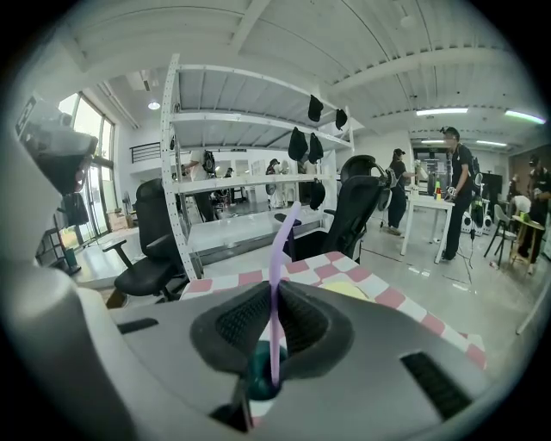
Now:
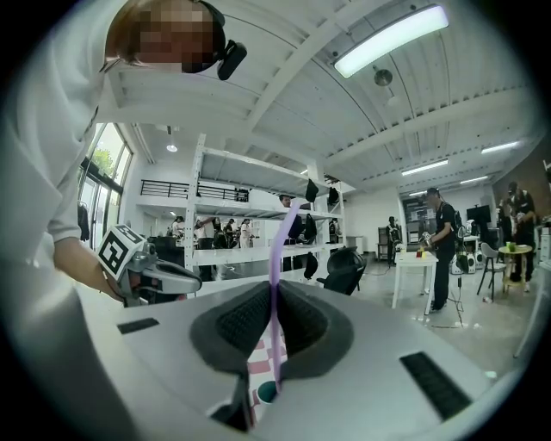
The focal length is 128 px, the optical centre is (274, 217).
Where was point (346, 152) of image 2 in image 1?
[353, 80]
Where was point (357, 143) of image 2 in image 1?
[366, 70]
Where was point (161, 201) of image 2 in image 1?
[154, 164]
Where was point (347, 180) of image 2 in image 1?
[354, 115]
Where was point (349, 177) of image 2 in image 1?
[356, 112]
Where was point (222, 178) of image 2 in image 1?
[206, 106]
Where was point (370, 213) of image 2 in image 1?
[379, 155]
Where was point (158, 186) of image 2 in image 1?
[149, 149]
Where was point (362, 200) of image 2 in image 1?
[371, 142]
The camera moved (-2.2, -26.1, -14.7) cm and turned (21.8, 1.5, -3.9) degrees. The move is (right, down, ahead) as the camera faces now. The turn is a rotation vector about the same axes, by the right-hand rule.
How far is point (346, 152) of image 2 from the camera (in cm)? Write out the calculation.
Same point in image 1: (353, 80)
Lens distortion: too large to triangulate
Depth by eye ≈ 229.6 cm
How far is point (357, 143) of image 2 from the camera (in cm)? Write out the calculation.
Same point in image 1: (366, 70)
Lens distortion: too large to triangulate
Depth by eye ≈ 206.6 cm
